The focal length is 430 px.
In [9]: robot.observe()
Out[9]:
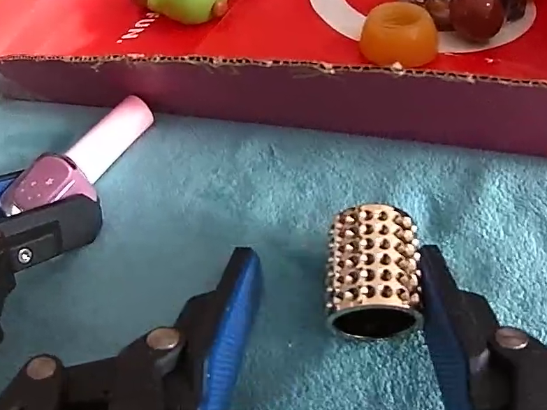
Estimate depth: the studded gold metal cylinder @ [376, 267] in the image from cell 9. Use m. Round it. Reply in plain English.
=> The camera's distance to the studded gold metal cylinder @ [376, 267] in the image from cell 9 comes out to 0.10m.
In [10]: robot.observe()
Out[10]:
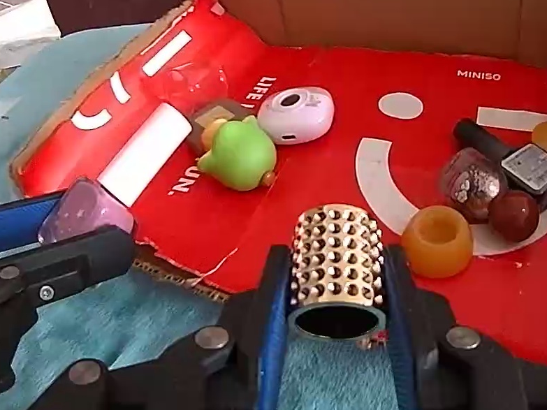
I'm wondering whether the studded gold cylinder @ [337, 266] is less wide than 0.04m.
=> yes
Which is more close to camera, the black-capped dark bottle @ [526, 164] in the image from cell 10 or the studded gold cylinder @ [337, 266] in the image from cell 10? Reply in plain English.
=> Between the black-capped dark bottle @ [526, 164] in the image from cell 10 and the studded gold cylinder @ [337, 266] in the image from cell 10, the lens is nearest to the studded gold cylinder.
